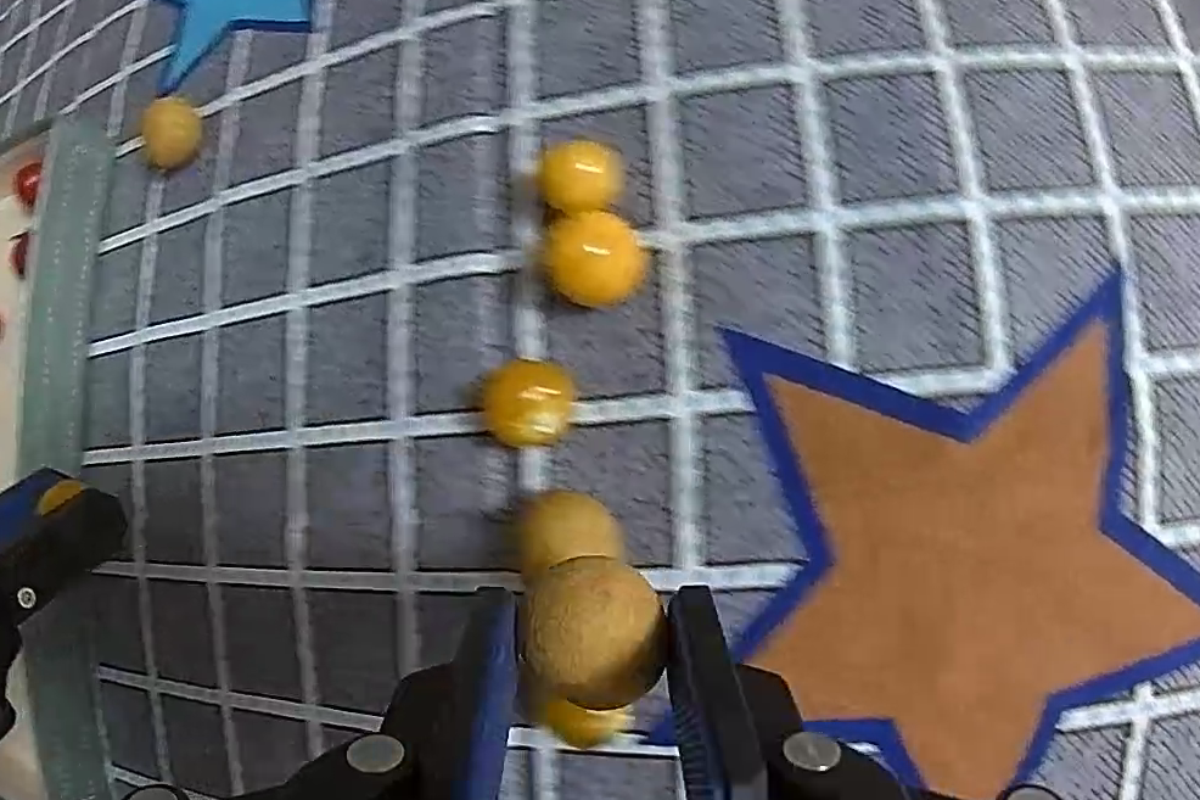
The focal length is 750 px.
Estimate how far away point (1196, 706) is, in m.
0.13
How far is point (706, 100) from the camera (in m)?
0.18
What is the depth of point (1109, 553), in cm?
14.7
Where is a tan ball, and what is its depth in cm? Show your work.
Pixel: (595, 633)
Edge pixels: (593, 557), (593, 709)
Apparent size = 709 - 557 = 152 px
Real size ≈ 2.4 cm
Distance = focal length · real size / apparent size = 750 · 2.4 / 152 = 11.8 cm
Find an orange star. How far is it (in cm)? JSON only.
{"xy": [981, 583], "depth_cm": 15.6}
